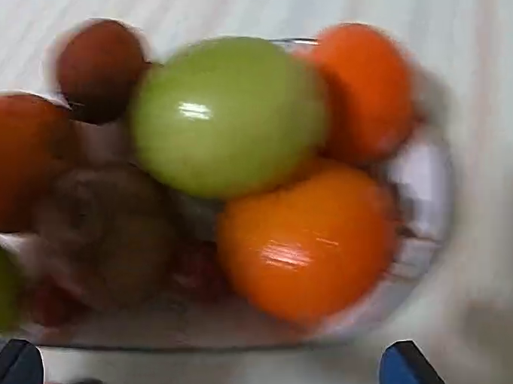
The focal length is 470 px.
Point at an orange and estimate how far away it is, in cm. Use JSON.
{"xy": [302, 248], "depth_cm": 14.1}
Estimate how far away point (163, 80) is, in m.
0.14
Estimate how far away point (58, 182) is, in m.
0.18
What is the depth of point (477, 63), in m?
0.21
